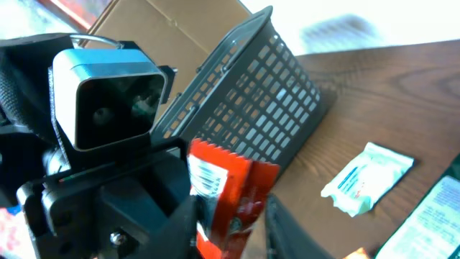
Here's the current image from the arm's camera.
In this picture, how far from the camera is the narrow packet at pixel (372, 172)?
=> 36.7 centimeters
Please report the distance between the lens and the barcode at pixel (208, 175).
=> 8.9 centimeters
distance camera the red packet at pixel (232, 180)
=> 8.3 centimeters
